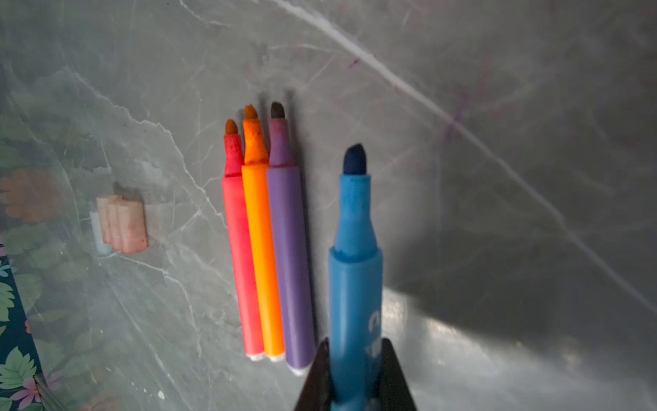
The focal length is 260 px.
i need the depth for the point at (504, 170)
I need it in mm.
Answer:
80 mm
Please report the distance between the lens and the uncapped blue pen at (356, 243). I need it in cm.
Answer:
6.3 cm
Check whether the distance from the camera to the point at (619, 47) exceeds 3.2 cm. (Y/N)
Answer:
Y
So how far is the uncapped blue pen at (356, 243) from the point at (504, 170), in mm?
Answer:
57 mm
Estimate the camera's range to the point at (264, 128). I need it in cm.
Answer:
13.3 cm
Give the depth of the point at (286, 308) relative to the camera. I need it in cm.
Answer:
12.7 cm
